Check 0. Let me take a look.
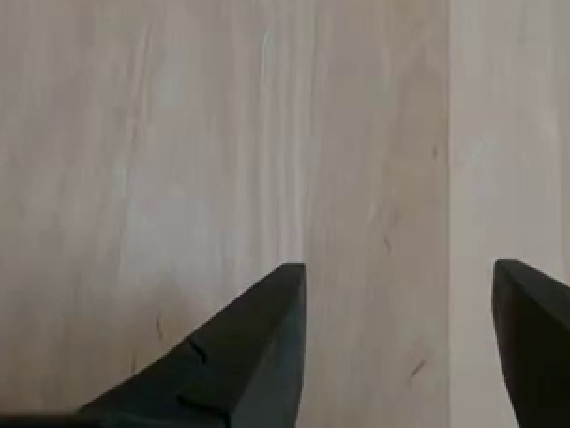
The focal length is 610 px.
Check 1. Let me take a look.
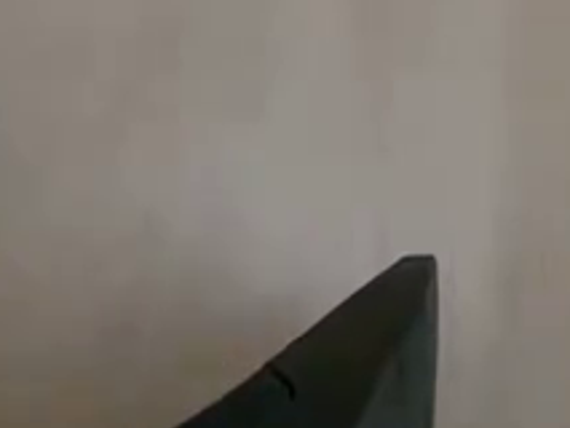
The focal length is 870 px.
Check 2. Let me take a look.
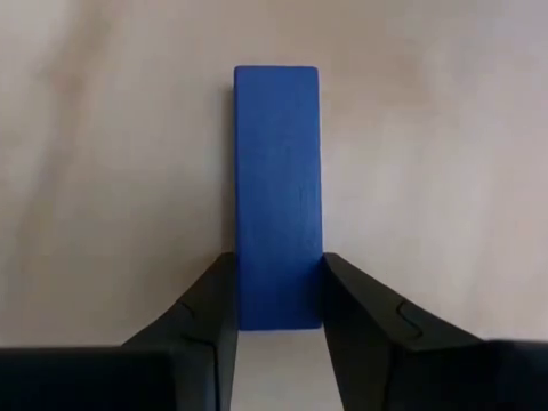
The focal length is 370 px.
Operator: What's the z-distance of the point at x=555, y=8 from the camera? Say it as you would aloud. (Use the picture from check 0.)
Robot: twenty-two centimetres
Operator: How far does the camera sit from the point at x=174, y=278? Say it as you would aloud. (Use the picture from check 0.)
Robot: fifteen centimetres
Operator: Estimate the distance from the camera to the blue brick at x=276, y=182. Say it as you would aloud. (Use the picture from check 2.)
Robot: eleven centimetres
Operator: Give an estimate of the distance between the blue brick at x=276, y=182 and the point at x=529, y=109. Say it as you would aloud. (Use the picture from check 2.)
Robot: ten centimetres
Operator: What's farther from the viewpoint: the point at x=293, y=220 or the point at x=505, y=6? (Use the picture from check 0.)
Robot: the point at x=505, y=6
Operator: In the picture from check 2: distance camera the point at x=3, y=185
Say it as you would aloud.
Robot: ten centimetres
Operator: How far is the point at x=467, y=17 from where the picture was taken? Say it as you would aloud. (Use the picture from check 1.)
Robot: seventeen centimetres
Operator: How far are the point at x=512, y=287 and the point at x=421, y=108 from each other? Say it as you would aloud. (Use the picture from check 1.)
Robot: four centimetres
